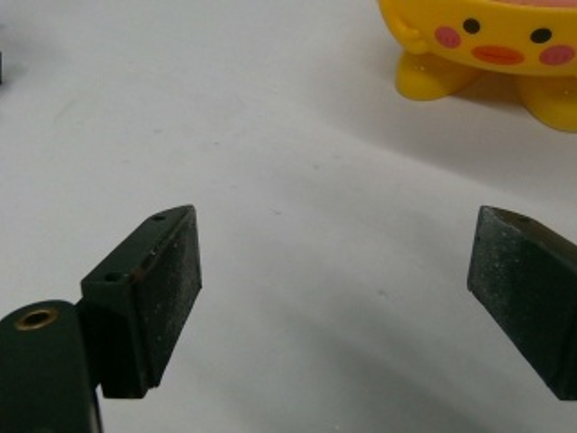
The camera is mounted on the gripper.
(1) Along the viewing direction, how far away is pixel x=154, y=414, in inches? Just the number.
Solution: 5.3
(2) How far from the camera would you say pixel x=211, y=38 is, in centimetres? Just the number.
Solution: 23.9
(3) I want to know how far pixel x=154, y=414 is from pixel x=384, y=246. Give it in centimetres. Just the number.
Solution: 10.1
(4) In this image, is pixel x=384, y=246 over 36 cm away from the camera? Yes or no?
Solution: no
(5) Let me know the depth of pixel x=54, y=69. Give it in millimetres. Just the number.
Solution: 259
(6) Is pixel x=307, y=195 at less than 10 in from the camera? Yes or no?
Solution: yes
